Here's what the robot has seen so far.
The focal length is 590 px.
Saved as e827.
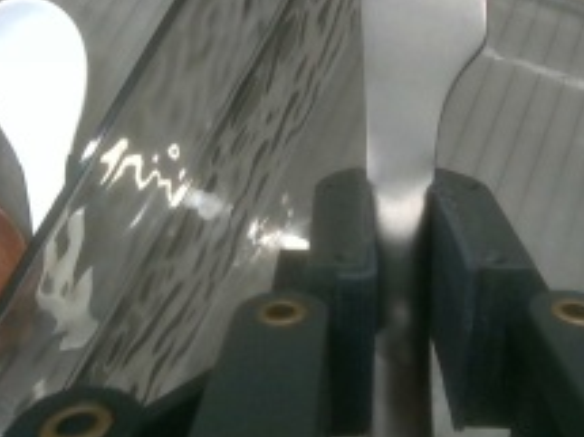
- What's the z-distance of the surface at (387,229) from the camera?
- 84 millimeters or so.
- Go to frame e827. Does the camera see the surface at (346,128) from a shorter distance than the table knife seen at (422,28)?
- no
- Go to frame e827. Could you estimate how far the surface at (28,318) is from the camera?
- Close to 161 millimeters.
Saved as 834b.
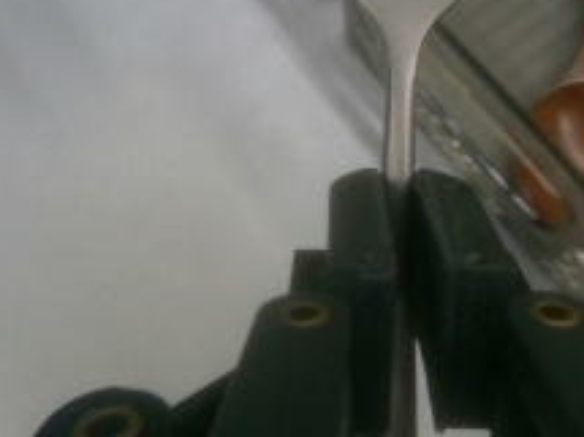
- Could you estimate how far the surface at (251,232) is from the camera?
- The surface at (251,232) sits about 233 millimeters away.
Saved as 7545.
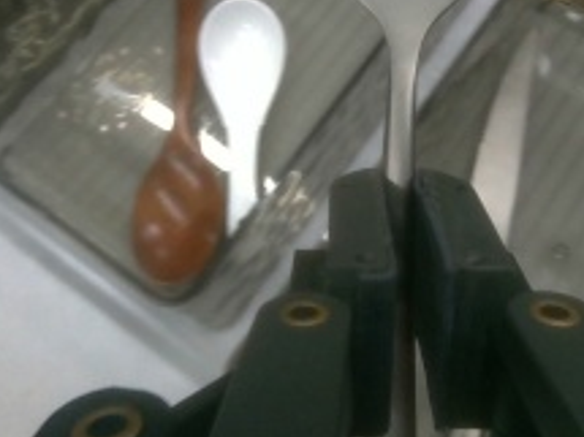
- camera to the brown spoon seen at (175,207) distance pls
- Looks like 268 millimeters.
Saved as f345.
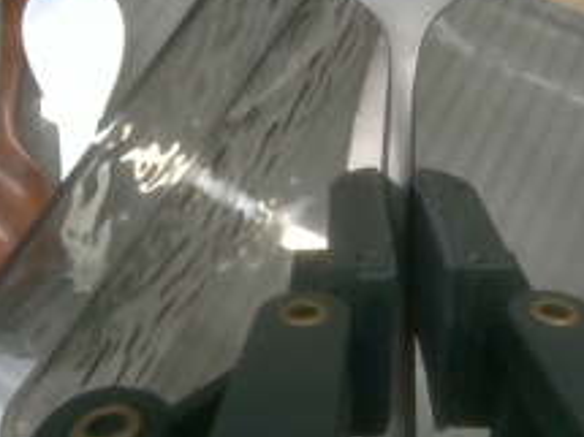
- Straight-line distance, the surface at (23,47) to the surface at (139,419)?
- Around 247 millimeters.
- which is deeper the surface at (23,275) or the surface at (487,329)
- The surface at (23,275) is deeper.
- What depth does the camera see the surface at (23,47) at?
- Approximately 263 millimeters.
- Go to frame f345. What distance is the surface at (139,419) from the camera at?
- 59 millimeters or so.
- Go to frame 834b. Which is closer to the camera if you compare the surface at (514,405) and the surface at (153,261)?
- Should be the surface at (514,405).
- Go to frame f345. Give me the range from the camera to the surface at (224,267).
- 238 millimeters.
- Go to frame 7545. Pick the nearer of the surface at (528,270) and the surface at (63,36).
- I'd say the surface at (528,270).
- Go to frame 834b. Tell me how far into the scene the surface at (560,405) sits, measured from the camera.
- The surface at (560,405) sits about 53 millimeters away.
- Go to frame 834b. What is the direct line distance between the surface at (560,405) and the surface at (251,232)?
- ~184 millimeters
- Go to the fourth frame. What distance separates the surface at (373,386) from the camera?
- It's 74 millimeters away.
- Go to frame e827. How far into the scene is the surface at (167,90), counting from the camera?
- About 182 millimeters from the camera.
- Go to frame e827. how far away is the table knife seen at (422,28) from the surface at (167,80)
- My estimate is 115 millimeters.
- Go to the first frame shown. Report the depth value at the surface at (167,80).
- 180 millimeters, roughly.
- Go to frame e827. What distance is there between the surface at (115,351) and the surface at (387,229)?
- Roughly 98 millimeters.
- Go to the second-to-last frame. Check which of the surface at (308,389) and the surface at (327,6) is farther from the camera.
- The surface at (327,6) is the more distant one.
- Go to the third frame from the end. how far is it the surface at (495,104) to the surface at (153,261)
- Estimated: 142 millimeters.
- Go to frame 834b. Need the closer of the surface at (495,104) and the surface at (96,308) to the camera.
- The surface at (495,104) is closest.
